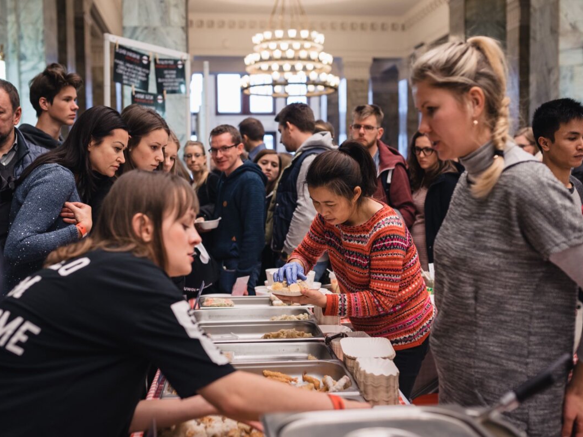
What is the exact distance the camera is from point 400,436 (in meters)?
0.95

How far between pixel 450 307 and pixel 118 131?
1.64m

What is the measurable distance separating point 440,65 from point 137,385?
1.00 m

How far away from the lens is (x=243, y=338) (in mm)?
2449

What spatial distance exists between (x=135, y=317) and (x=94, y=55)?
11284 millimetres

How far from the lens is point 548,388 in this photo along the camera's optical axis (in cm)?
133

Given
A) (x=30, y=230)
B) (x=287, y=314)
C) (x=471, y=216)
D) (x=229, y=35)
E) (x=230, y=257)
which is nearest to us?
(x=471, y=216)

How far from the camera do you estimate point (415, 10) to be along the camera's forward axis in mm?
13564

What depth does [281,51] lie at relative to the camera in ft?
31.8

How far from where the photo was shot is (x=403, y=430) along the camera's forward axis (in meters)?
0.98

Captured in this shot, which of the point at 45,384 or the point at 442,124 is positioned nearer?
the point at 45,384

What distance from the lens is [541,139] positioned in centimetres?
303

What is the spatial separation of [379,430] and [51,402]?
0.64m

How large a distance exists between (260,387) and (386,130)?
1500cm

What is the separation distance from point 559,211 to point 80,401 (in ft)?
3.42

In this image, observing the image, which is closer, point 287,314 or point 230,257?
point 287,314

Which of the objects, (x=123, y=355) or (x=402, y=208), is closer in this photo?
(x=123, y=355)

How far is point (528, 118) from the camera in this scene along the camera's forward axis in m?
7.46

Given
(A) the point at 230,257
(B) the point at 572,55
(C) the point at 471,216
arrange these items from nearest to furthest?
(C) the point at 471,216 < (A) the point at 230,257 < (B) the point at 572,55

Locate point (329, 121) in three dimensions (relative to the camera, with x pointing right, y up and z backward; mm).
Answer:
(1074, 2715, -16593)

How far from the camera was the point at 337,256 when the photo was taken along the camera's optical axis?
7.83ft

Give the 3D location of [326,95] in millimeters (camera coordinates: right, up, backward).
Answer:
(1023, 3630, -17545)

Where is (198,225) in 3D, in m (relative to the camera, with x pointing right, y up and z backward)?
(-0.60, -0.04, -3.81)
